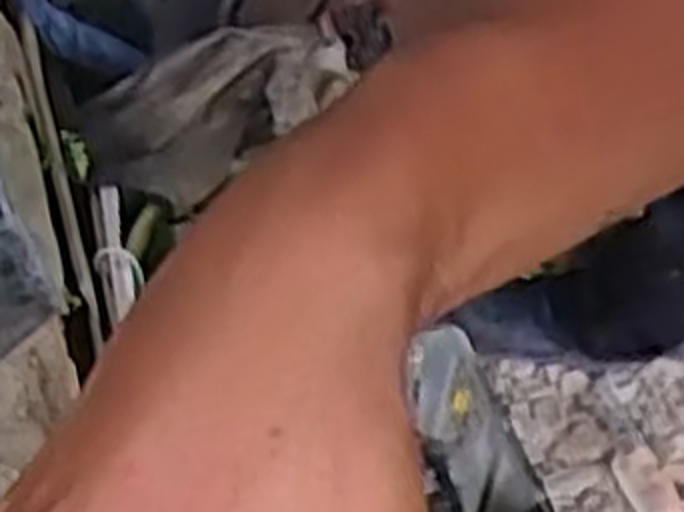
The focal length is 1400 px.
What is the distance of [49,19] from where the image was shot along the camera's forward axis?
5.776 feet

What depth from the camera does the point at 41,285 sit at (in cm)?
98.5

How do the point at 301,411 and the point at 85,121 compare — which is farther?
the point at 85,121

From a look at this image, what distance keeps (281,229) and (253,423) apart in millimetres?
35

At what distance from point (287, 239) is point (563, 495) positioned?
5.231 feet

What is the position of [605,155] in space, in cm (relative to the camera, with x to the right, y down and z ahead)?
(5.7, -2.2, 30.1)

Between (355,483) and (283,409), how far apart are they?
0.057 feet

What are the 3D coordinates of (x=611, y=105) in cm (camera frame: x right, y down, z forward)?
(5.7, -3.2, 29.7)

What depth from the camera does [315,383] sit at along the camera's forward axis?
23.4 centimetres

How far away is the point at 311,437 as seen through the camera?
232 mm

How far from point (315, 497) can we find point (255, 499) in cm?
1.0

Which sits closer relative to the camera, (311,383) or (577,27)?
(311,383)

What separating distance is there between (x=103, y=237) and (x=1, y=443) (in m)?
0.622

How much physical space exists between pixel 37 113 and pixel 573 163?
4.168 feet

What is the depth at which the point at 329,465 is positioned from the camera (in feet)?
0.760

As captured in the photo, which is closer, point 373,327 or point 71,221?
point 373,327

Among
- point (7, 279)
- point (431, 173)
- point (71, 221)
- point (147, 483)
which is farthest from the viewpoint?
point (71, 221)

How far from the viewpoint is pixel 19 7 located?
1689 millimetres

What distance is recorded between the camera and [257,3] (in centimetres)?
182.9

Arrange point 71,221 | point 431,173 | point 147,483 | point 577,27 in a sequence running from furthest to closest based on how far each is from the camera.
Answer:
point 71,221 > point 577,27 > point 431,173 > point 147,483

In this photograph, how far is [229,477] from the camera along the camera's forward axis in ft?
0.742

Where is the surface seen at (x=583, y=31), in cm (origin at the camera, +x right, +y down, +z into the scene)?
(5.2, -4.8, 29.7)

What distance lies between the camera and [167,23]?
7.662 ft
